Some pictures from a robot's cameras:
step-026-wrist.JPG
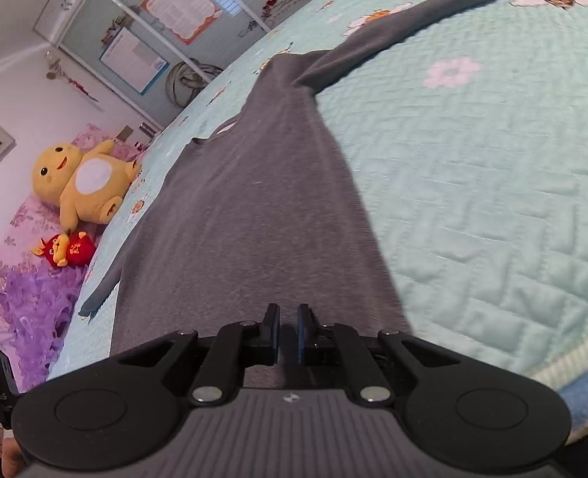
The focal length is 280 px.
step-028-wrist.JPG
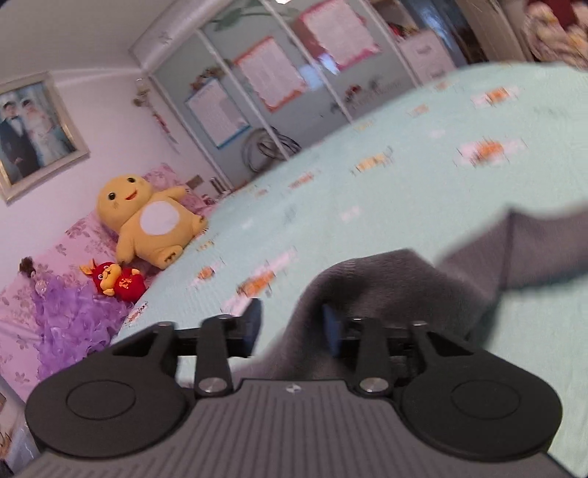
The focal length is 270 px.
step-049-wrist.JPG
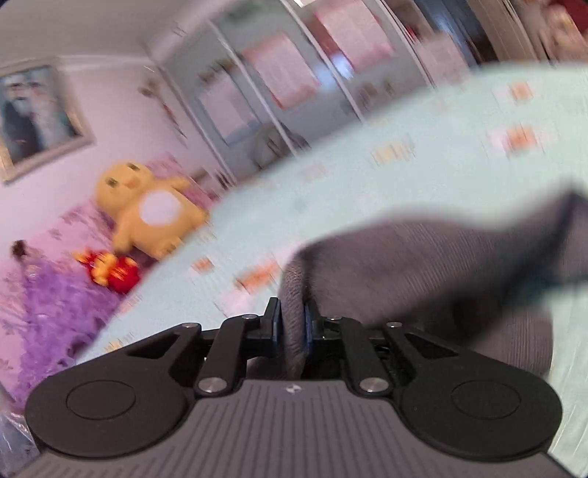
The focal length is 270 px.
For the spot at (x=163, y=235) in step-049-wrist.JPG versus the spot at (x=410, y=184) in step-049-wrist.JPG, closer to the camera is the spot at (x=410, y=184) in step-049-wrist.JPG.
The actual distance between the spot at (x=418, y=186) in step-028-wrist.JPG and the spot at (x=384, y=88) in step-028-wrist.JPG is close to 198.1 cm.
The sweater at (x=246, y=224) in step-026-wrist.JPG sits 25.4 cm from the camera.
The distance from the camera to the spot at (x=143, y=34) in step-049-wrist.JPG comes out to 191.4 cm.
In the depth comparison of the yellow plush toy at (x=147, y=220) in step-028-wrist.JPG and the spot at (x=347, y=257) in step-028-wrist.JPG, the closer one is the spot at (x=347, y=257) in step-028-wrist.JPG.
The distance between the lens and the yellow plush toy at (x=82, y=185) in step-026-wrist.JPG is 114.3 cm.
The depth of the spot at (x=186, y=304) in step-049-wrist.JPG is 54.9 cm.
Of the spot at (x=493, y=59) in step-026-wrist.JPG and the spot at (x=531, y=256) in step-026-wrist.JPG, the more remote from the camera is the spot at (x=493, y=59) in step-026-wrist.JPG.
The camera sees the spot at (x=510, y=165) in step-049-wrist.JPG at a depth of 29.0 cm.
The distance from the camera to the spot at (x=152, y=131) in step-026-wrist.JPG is 207.2 cm.
